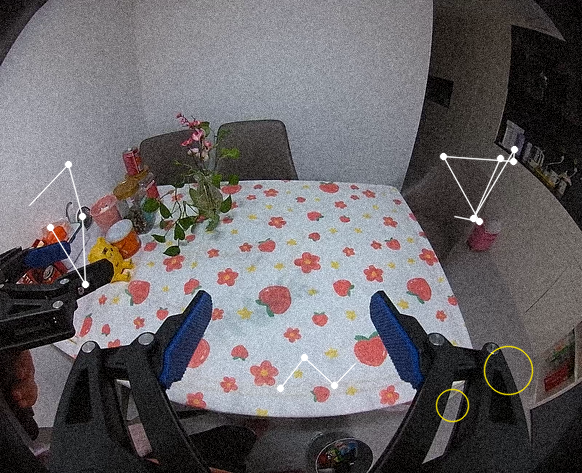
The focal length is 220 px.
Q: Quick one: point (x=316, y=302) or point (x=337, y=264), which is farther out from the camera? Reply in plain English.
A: Of point (x=337, y=264) and point (x=316, y=302), the more remote from the camera is point (x=337, y=264).
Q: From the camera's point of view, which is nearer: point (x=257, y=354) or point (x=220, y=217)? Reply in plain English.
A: Between point (x=257, y=354) and point (x=220, y=217), the lens is nearest to point (x=257, y=354).
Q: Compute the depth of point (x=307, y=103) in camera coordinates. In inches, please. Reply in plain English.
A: Point (x=307, y=103) has a depth from the camera of 43.0 in.
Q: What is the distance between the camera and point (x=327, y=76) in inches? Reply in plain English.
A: From the viewpoint of this photo, point (x=327, y=76) is 38.4 in away.
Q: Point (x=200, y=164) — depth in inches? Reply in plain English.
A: Along the camera's viewing axis, point (x=200, y=164) is 25.2 in out.
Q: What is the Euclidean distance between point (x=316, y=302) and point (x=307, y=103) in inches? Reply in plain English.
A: Straight-line distance, point (x=316, y=302) to point (x=307, y=103): 41.8 in.
